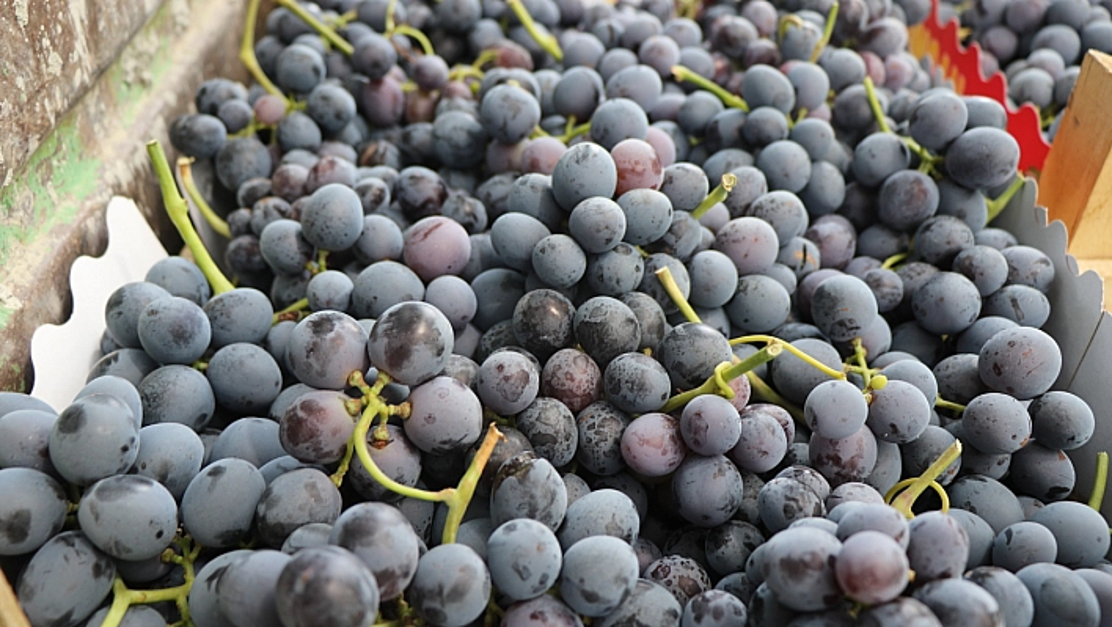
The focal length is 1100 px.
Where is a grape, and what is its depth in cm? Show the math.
Pixel: (129, 517)
Edges: (80, 506), (176, 527)
Size in the image = sqrt((176 - 80)^2 + (527 - 506)^2) = 98 px
Real size ≈ 2.0 cm
Depth = focal length * real size / size in the image = 1100 * 2.0 / 98 = 22.4 cm
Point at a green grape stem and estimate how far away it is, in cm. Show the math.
Pixel: (443, 495)
Edges: (355, 426), (471, 495)
Size in the image = sqrt((471 - 355)^2 + (495 - 426)^2) = 135 px
Real size ≈ 2.8 cm
Depth = focal length * real size / size in the image = 1100 * 2.8 / 135 = 22.8 cm
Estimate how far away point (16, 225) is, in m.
0.299
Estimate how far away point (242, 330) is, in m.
0.281
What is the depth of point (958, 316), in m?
0.302
